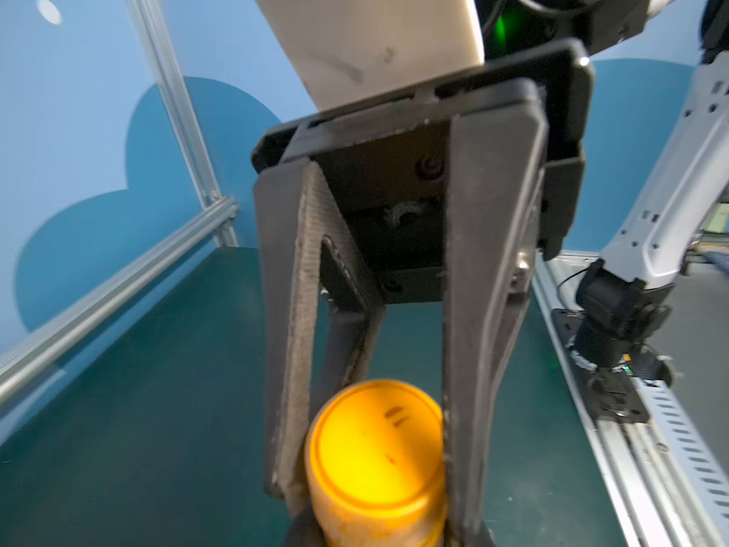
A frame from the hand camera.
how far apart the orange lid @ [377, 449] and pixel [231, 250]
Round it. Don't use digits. Seventy-four centimetres
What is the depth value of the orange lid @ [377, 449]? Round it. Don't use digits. Six centimetres
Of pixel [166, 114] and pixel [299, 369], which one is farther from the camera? Pixel [166, 114]
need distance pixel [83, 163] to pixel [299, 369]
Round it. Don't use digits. Fifty-nine centimetres
